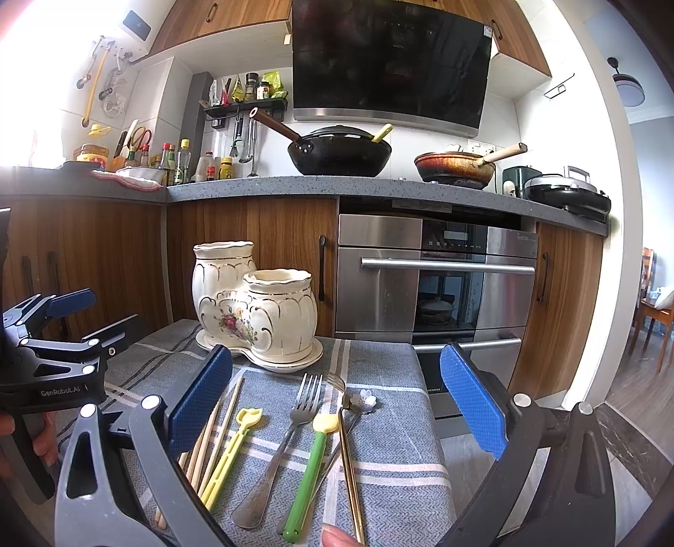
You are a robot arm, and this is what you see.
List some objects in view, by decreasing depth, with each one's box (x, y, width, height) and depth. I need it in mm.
- brown frying pan: [415, 143, 112, 47]; 739 mm
- black wok: [249, 108, 142, 69]; 707 mm
- stainless steel oven: [335, 214, 203, 206]; 616 mm
- silver fork: [326, 372, 20, 22]; 289 mm
- white ceramic utensil holder: [192, 242, 125, 122]; 266 mm
- yellow plastic utensil: [200, 408, 63, 103]; 207 mm
- wooden chopstick: [191, 397, 31, 94]; 149 mm

